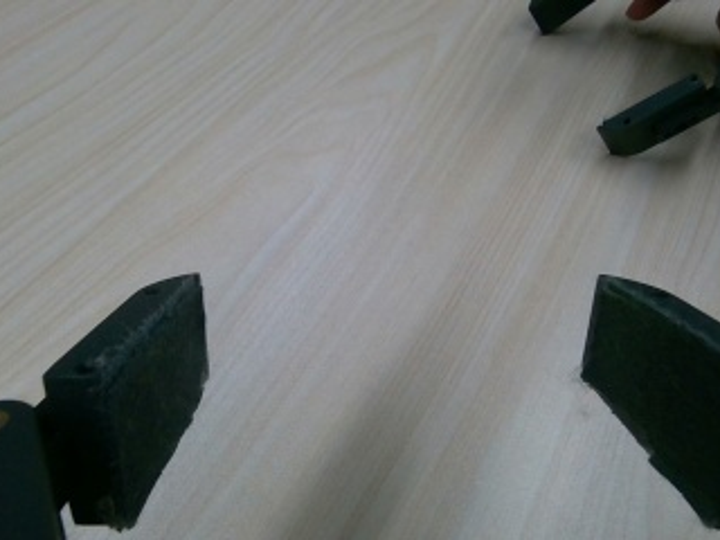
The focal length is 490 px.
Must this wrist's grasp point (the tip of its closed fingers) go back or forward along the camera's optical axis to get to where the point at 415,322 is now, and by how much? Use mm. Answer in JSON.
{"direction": "forward", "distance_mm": 63}

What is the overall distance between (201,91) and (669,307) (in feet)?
0.707

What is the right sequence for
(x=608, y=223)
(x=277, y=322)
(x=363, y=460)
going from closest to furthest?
(x=363, y=460) < (x=277, y=322) < (x=608, y=223)

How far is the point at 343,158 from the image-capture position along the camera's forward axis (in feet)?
0.700

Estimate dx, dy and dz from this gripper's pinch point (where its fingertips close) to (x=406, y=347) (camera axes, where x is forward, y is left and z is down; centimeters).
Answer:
(5.8, -0.7, 2.1)

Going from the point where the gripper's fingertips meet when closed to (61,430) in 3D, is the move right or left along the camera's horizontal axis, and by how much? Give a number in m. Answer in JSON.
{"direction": "left", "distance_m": 0.048}

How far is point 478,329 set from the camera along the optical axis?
0.176m

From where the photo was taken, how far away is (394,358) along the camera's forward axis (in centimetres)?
16.8

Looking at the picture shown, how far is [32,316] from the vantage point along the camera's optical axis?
166 millimetres

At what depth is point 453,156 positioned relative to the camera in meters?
0.218

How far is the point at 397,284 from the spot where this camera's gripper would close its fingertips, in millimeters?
70

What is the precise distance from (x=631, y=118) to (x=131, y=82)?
0.224m

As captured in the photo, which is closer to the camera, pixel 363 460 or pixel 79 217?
pixel 363 460

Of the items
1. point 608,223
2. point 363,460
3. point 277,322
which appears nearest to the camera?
point 363,460

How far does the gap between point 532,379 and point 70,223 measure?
0.181 metres

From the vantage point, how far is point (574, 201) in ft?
0.689

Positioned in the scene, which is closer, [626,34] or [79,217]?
[79,217]

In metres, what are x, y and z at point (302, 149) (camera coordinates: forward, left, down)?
(0.214, 0.025, -0.053)

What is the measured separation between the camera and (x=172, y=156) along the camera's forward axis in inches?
8.15

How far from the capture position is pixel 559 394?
166 mm

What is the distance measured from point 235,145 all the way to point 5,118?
0.104 metres

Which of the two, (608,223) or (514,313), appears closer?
(514,313)

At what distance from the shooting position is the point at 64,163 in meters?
0.201

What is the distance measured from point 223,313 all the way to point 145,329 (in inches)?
3.95

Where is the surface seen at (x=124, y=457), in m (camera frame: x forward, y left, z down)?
(0.066, 0.032, 0.026)

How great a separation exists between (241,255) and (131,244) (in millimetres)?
42

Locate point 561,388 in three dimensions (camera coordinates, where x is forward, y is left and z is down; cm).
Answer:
(16.7, -6.9, 4.0)
